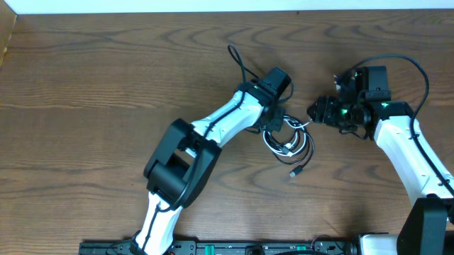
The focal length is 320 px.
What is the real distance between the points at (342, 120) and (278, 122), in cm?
16.3
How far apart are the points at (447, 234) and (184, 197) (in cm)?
38.2
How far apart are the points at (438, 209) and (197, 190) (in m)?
0.34
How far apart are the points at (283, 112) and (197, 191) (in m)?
0.38
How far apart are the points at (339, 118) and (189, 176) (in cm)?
39.6
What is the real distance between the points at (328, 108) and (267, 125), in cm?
15.7
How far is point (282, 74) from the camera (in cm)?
72.4
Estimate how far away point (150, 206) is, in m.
0.59
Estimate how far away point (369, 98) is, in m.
0.64
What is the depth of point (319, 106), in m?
0.76
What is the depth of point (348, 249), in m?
0.71
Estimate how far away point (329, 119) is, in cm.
74.5
